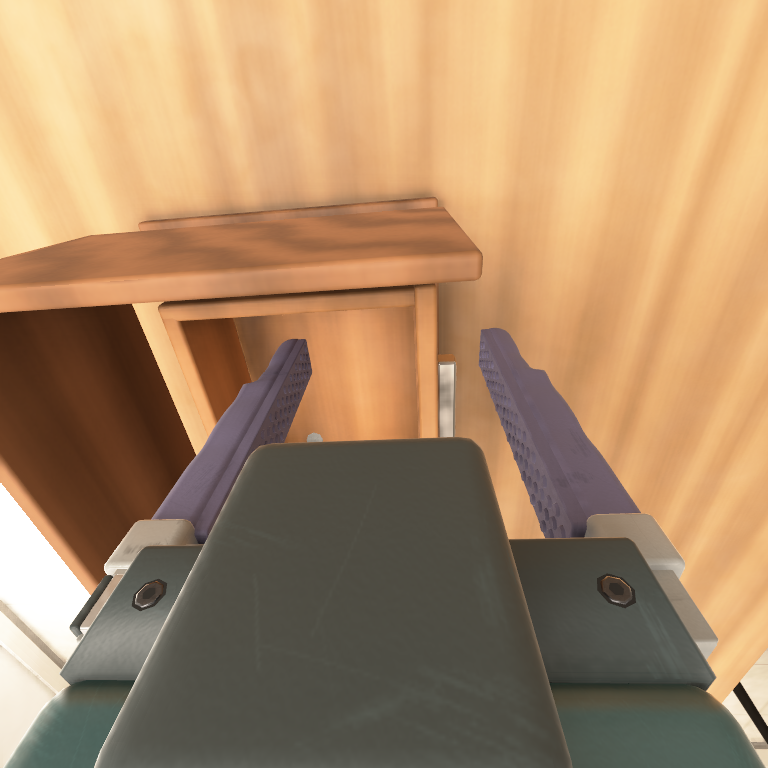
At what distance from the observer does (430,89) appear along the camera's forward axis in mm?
201

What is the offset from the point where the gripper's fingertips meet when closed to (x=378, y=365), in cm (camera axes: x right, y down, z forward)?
(-0.8, 0.2, 8.4)

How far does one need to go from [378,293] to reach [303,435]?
0.16 meters

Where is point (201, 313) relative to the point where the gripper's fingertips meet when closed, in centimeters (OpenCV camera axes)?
(-8.3, -1.6, -0.1)

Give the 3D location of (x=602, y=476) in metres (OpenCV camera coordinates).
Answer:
(0.048, 0.020, 0.085)

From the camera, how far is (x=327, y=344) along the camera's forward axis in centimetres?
24.5

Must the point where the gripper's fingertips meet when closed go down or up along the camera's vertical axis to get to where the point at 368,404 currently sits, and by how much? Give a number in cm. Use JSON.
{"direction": "down", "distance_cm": 2.8}

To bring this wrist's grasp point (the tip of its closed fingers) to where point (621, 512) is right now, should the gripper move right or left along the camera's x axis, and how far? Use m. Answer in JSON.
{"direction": "right", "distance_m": 0.043}

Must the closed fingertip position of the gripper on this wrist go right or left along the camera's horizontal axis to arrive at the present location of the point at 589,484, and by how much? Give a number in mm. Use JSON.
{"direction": "right", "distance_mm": 40}

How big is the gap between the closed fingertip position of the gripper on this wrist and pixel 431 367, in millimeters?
18

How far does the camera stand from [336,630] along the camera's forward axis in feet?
0.10

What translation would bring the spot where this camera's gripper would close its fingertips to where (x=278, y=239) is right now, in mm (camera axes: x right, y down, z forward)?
(-42, -37, -30)

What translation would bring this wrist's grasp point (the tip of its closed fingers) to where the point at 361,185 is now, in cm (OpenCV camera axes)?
(-1.7, -10.2, 5.7)

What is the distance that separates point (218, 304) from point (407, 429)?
0.516ft

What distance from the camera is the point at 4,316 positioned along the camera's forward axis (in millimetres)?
146

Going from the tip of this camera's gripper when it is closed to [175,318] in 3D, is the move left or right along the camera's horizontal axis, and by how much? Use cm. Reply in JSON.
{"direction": "left", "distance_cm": 9.5}

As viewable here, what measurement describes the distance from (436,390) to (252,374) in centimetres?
13.9

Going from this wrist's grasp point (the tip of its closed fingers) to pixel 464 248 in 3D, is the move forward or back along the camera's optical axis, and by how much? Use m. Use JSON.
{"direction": "back", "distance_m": 0.066}

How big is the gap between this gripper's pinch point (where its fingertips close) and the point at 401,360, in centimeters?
8.1

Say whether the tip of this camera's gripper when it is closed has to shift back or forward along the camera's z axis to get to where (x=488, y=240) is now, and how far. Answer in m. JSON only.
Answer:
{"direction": "forward", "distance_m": 0.070}
